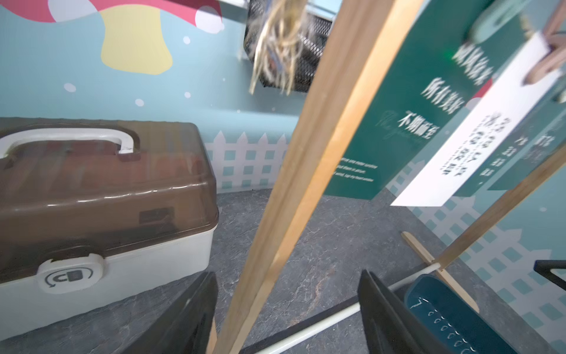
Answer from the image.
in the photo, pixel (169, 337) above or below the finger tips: Below.
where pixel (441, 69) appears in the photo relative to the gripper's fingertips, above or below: Above.
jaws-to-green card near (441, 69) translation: 9 centimetres right, then 9 centimetres up, then 6 centimetres forward.
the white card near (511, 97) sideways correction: 18 centimetres right.
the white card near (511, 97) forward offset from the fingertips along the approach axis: 10 centimetres.
